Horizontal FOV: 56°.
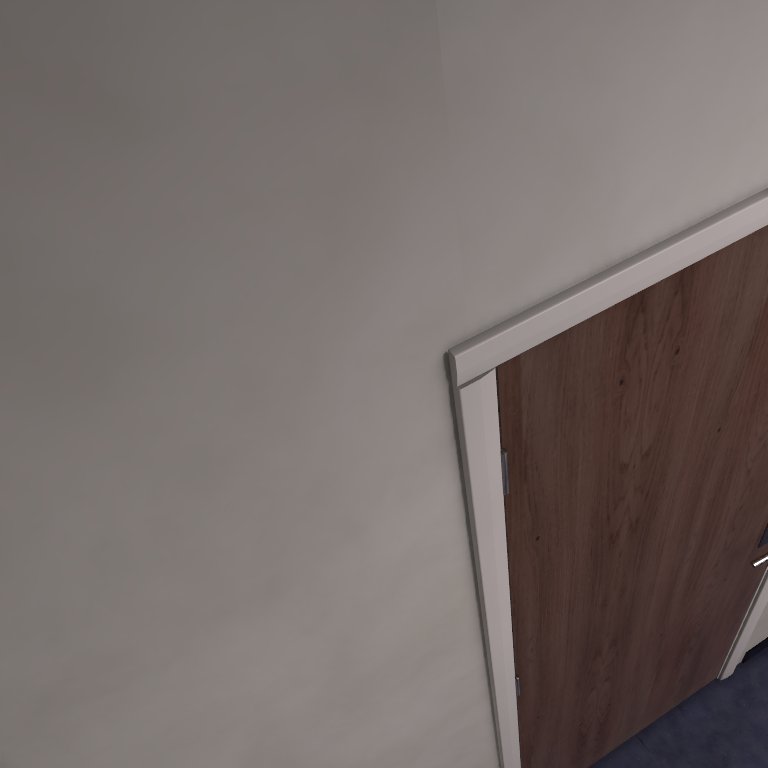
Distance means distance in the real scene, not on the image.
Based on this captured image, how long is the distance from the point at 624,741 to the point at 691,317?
1.876 m

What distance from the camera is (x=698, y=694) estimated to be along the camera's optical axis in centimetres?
239.1

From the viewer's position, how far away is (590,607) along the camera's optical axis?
4.686 feet

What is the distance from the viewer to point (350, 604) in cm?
97.0

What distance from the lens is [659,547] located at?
141.3 cm

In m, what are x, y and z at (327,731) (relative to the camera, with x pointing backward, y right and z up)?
(-1.177, -0.092, -0.568)

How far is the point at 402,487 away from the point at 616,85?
486 mm

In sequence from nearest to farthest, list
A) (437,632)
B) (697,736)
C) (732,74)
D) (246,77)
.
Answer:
(246,77) → (732,74) → (437,632) → (697,736)

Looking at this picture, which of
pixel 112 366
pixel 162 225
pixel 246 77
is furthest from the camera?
pixel 112 366

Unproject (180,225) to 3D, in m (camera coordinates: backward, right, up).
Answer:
(-0.528, -0.149, 0.116)

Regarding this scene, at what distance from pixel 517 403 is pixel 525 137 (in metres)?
0.346

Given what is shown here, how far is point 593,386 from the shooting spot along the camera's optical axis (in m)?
0.940

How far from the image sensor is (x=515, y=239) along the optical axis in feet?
2.313

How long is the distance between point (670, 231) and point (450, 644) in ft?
2.472

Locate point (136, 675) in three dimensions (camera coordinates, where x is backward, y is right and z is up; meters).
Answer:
(-0.833, -0.286, -0.337)

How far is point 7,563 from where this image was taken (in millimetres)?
641

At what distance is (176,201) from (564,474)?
0.720 m

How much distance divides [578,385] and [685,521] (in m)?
0.639

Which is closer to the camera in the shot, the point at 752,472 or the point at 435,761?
the point at 752,472

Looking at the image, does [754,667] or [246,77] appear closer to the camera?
[246,77]

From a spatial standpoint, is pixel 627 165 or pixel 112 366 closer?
pixel 112 366

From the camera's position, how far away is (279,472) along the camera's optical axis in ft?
2.436

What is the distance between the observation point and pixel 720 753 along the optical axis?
2264 mm
